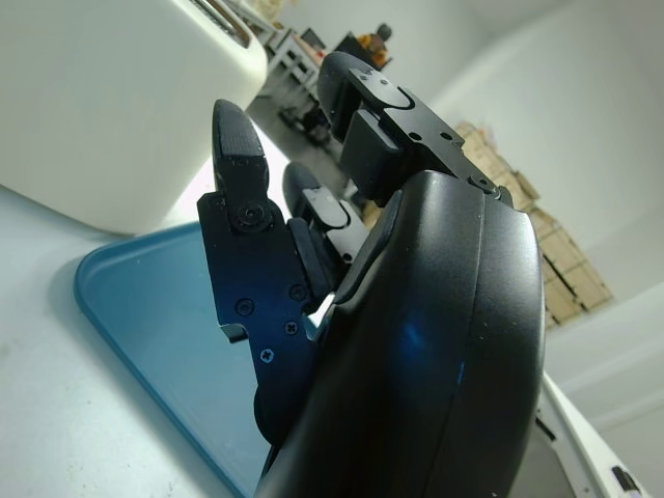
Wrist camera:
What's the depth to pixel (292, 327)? ~3.0 inches
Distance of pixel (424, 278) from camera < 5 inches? yes
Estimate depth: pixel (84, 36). ~6.1 inches
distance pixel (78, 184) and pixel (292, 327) ~8.0 inches
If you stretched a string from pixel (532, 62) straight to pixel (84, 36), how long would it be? ~156.1 inches
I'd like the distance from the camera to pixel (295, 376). ~2.8 inches
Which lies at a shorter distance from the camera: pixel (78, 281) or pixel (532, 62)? pixel (78, 281)
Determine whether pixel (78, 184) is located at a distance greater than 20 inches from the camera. no
